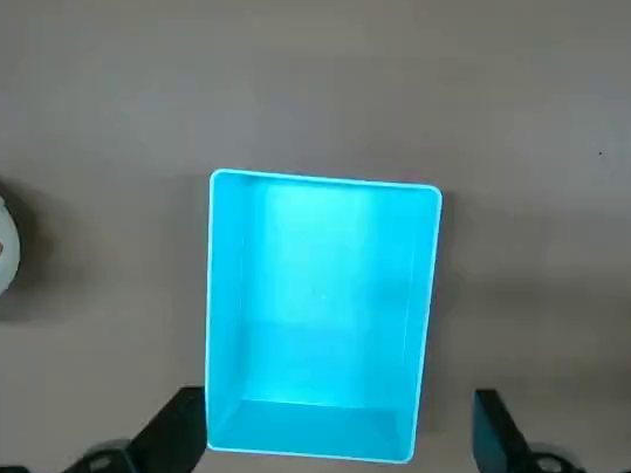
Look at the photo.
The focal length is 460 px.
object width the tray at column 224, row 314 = 24.4 centimeters
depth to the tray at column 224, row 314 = 53.7 centimeters
